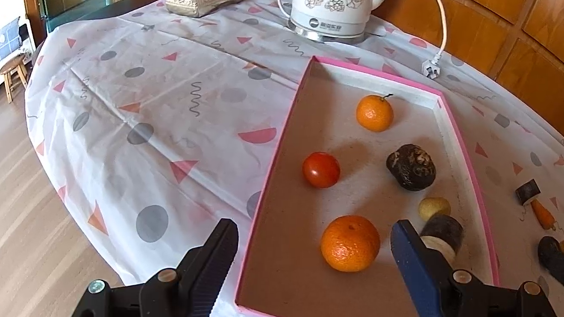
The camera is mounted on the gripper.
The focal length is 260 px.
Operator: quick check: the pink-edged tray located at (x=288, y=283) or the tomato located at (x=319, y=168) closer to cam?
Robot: pink-edged tray
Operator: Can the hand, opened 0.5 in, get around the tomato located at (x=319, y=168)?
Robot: nope
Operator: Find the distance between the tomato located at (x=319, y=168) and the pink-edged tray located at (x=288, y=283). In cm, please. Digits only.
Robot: 8.9
